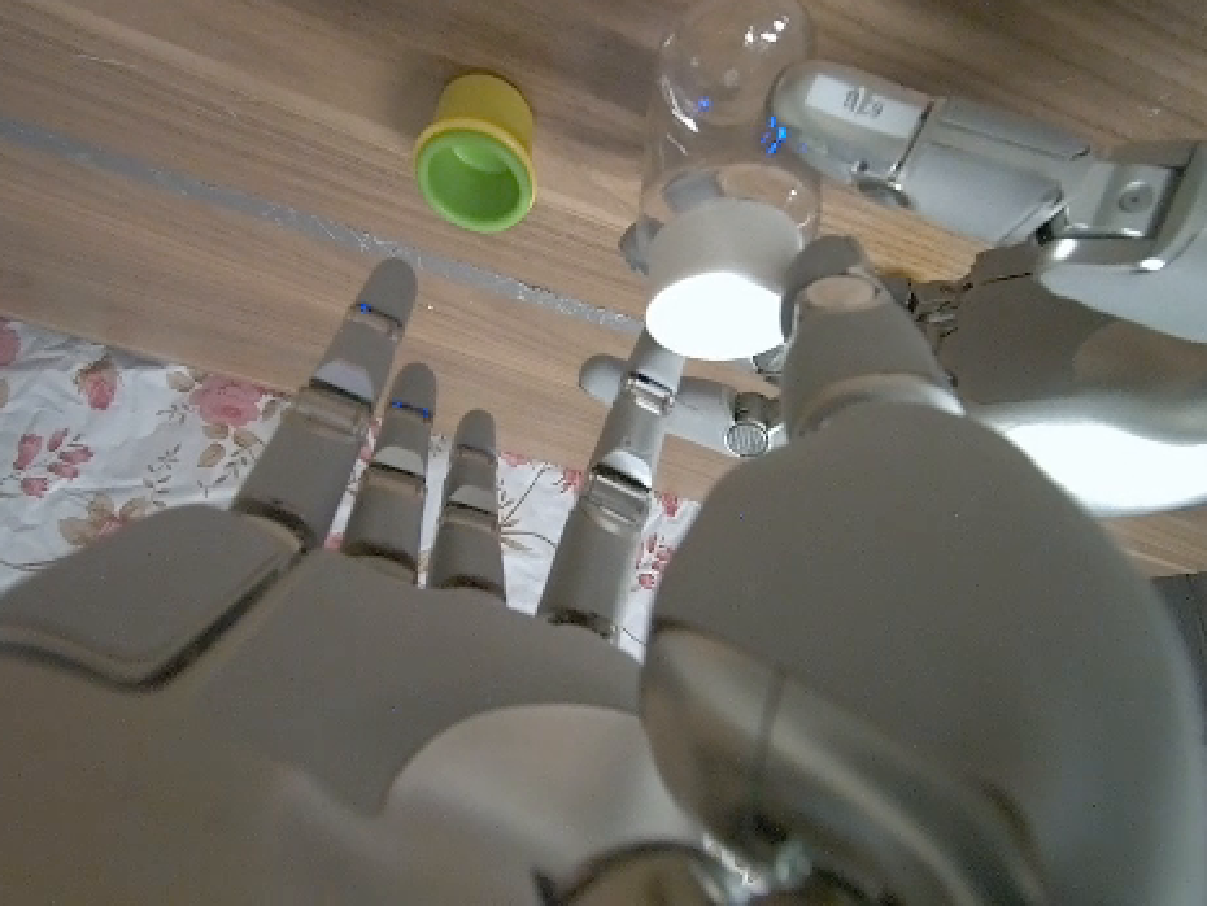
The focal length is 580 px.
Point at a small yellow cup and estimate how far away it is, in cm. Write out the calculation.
Pixel: (473, 154)
Edges: (416, 153), (530, 153)
Apparent size = 530 - 416 = 114 px
Real size ≈ 4.6 cm
Depth = focal length * real size / apparent size = 580 * 4.6 / 114 = 23.4 cm
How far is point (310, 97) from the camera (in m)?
0.264
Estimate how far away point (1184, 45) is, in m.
0.199
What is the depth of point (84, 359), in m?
0.529
